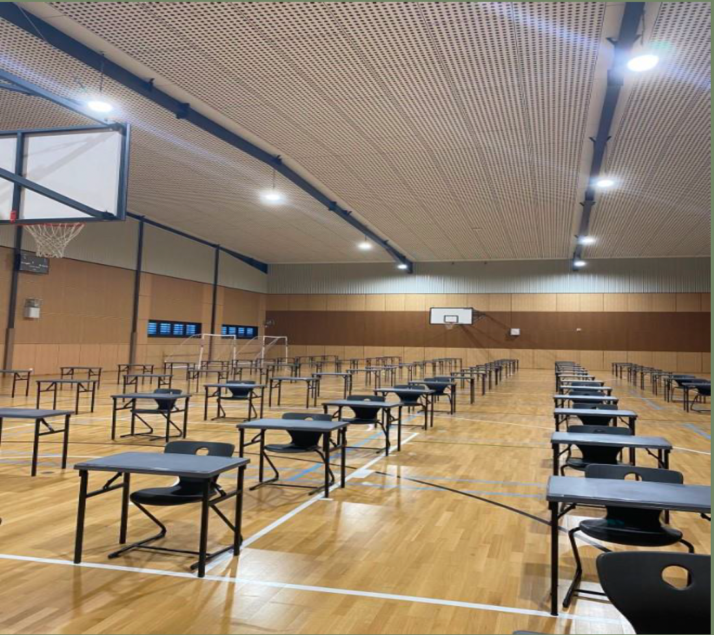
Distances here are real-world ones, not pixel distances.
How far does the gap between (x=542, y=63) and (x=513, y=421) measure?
625 cm

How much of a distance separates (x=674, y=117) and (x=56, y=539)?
1122cm

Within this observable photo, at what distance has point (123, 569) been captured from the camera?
365 centimetres

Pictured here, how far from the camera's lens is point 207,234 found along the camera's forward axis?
24.3 m

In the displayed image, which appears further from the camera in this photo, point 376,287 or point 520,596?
point 376,287

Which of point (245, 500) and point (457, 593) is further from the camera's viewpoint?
point (245, 500)

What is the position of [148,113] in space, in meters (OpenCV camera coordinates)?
(-3.99, -3.90, 10.98)

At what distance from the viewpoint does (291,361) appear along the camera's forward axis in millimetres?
30250

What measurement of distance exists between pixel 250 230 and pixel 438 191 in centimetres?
981

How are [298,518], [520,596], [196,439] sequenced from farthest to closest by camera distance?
[196,439]
[298,518]
[520,596]

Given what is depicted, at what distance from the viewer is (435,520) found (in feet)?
15.8

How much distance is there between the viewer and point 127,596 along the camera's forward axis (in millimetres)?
3270

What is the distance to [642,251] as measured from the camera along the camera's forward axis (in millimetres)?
24422

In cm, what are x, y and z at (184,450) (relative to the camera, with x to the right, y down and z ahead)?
(-134, 103, 446)

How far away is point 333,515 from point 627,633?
2.51m

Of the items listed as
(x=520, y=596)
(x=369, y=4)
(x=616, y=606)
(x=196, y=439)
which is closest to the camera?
(x=616, y=606)

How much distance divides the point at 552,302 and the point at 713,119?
2826 centimetres

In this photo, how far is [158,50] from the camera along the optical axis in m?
8.45

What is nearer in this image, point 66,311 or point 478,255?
point 66,311

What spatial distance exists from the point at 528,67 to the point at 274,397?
937cm

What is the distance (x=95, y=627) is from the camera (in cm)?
291

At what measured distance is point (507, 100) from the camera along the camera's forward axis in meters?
9.67

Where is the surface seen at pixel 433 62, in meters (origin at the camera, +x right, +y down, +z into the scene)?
(1.13, -3.76, 8.48)
